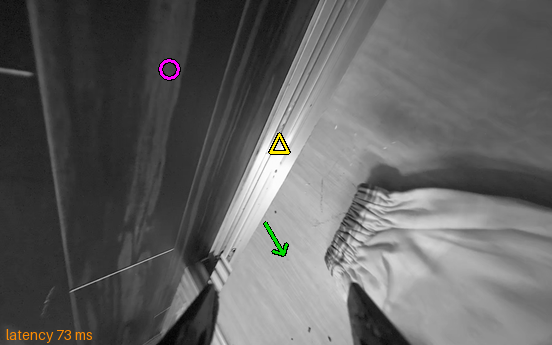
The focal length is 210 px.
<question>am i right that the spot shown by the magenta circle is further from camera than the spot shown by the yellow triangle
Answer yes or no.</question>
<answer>No.</answer>
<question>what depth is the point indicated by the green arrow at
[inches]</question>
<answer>8.5 inches.</answer>
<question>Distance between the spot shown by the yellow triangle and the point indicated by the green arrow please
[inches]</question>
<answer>4.3 inches.</answer>
